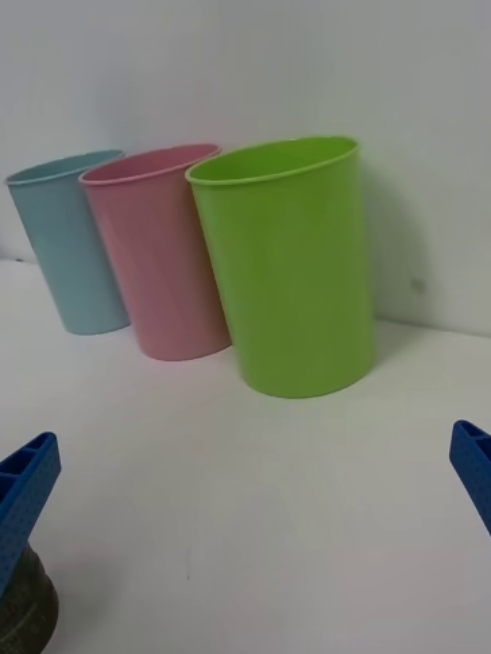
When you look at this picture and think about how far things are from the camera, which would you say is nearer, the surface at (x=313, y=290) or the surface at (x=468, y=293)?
surface at (x=313, y=290)
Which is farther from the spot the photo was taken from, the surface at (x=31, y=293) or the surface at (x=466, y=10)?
surface at (x=31, y=293)
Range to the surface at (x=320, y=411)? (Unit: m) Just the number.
0.506
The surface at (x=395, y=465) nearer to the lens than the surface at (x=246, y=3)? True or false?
true
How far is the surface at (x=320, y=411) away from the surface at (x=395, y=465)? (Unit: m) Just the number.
0.097
